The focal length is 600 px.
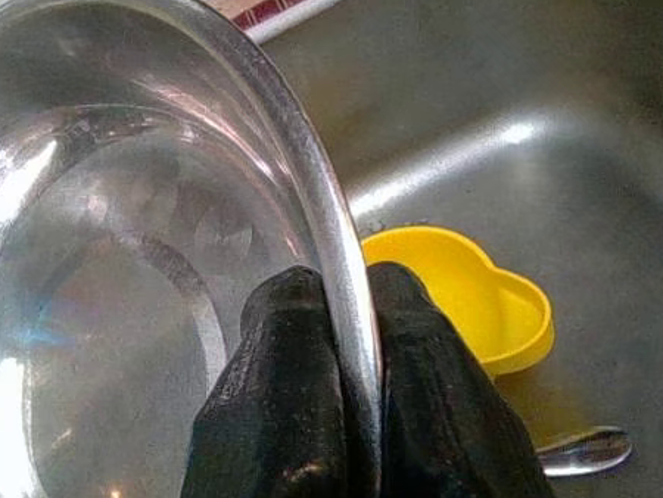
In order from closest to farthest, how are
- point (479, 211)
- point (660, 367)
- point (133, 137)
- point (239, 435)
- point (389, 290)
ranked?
point (239, 435)
point (389, 290)
point (133, 137)
point (660, 367)
point (479, 211)

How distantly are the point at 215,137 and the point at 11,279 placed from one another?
0.297ft

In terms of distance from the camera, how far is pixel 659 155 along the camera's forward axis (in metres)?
0.332

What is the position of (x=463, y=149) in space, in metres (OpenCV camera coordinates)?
(0.086, -0.066, 0.400)

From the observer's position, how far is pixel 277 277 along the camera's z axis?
8.5cm

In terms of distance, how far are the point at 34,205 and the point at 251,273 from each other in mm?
85

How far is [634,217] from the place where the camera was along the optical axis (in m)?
0.336

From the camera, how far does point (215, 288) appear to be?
0.132 m

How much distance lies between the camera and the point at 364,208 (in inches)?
15.91

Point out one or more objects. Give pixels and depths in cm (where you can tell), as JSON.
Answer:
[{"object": "spoon", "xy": [581, 451]}, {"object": "steel bowl", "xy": [96, 310], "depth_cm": 15.5}, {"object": "yellow heart-shaped dish", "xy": [470, 301]}]

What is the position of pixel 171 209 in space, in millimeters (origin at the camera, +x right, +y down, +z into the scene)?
(-40, -10, 142)

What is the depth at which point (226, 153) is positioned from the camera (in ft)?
0.418

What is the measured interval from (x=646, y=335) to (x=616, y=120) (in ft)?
0.419

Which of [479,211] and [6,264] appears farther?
[479,211]

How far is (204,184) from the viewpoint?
0.135 metres

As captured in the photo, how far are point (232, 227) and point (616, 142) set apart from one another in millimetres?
297

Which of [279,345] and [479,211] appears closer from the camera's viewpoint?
[279,345]

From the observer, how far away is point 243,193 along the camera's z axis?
12.5 centimetres
